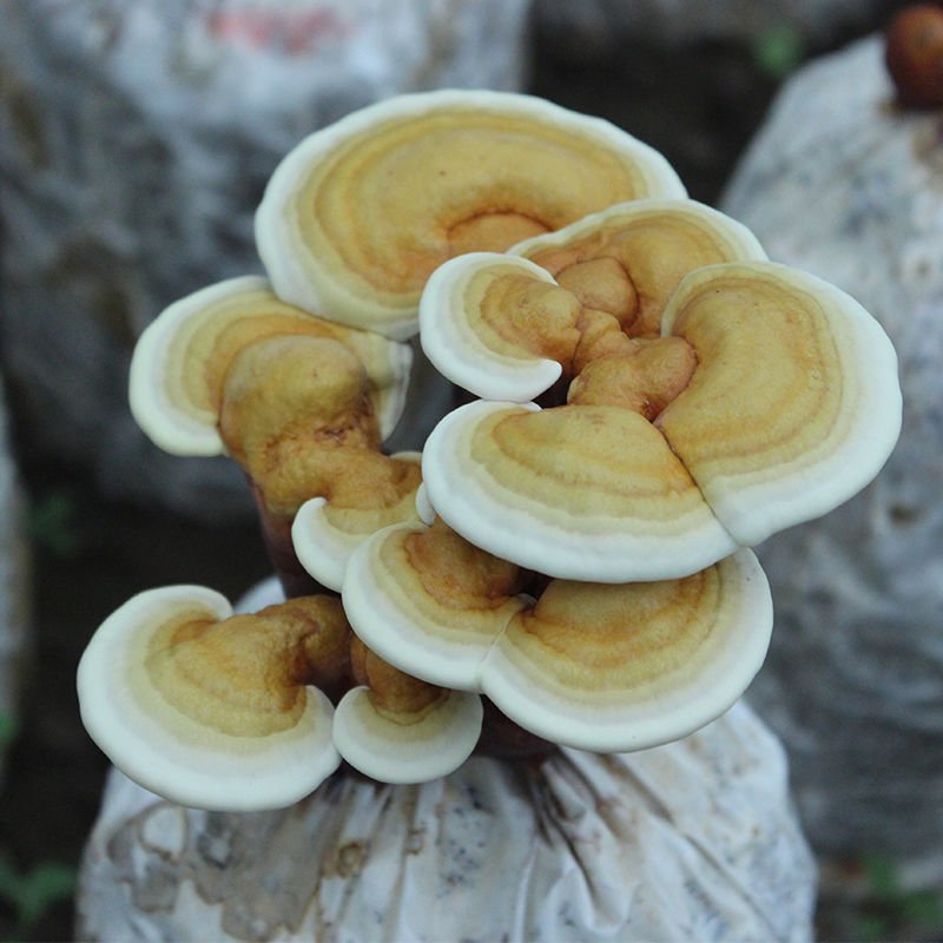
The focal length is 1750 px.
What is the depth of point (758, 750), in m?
0.425
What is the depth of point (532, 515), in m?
0.273
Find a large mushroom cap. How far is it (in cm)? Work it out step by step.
Pixel: (647, 395)
Opposite edges: (439, 423), (895, 384)
Span in the image = √((895 − 439)² + (423 − 384)²) = 458 px
Actual span ≈ 7.4 cm
Distance from the camera = focal length × actual span ÷ span in the image = 1750 × 7.4 ÷ 458 = 28.3 cm
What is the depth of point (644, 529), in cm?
27.1
